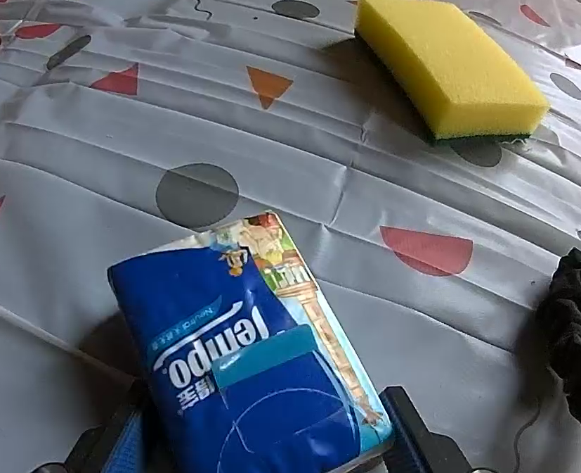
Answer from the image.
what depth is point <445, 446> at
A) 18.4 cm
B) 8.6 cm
B) 8.6 cm
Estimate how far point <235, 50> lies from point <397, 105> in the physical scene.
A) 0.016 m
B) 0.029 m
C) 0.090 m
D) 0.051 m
C) 0.090 m
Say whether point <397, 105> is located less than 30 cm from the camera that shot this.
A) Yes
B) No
A) Yes
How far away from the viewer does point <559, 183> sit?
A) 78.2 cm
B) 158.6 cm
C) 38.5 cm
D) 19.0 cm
D) 19.0 cm
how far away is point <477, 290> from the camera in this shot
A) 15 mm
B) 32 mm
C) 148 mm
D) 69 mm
C) 148 mm
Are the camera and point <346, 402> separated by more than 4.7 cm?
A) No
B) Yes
B) Yes
